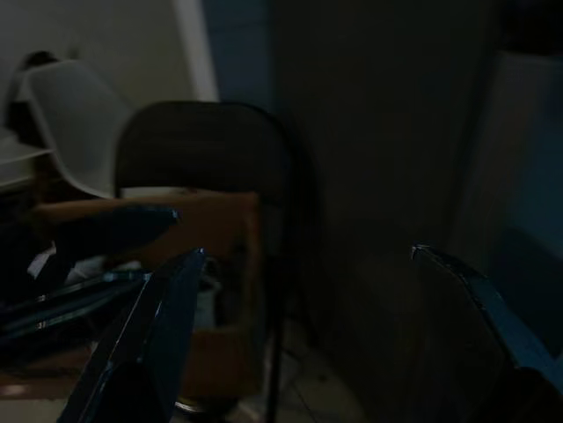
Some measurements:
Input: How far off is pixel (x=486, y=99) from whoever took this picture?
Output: roughly 325 millimetres
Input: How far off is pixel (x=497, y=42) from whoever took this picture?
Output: roughly 306 millimetres
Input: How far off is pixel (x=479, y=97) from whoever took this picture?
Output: roughly 330 millimetres
